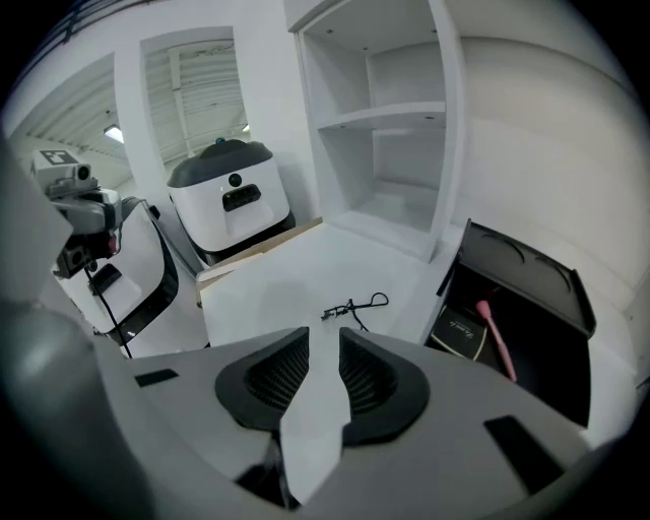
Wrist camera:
Work out whether the spot at pixel x=284, y=371 or the black eyelash curler @ x=355, y=304 is the more distant one.
black eyelash curler @ x=355, y=304
is the spot at pixel x=297, y=158 closer than 1.4 m to the camera
yes
What is the distance between the black eyelash curler @ x=355, y=304 and the spot at pixel x=260, y=147, measured point to point, in metres?
0.76
How far into the scene is the spot at pixel x=383, y=172, counting from the camera, in metres?
0.44
Work out how far the spot at pixel x=260, y=147 is from the camera's viewpoint. In metres, please.
0.58
